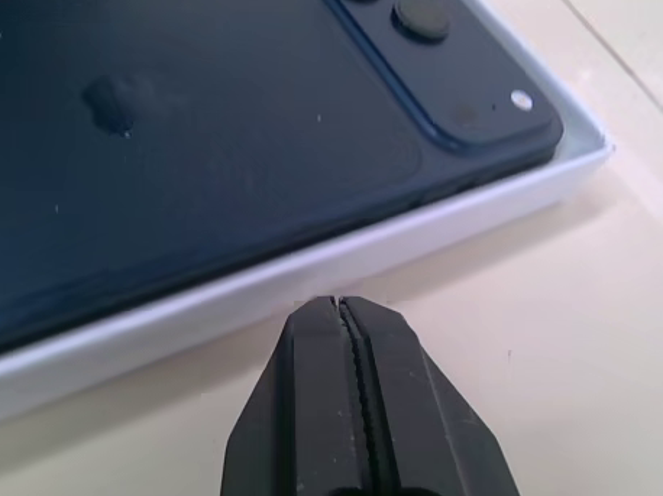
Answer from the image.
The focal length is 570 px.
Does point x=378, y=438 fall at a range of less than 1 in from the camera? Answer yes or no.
No
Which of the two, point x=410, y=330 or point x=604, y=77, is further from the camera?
Point x=604, y=77
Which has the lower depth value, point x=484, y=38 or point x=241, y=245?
Point x=241, y=245
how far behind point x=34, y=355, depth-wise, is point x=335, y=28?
2.3 in
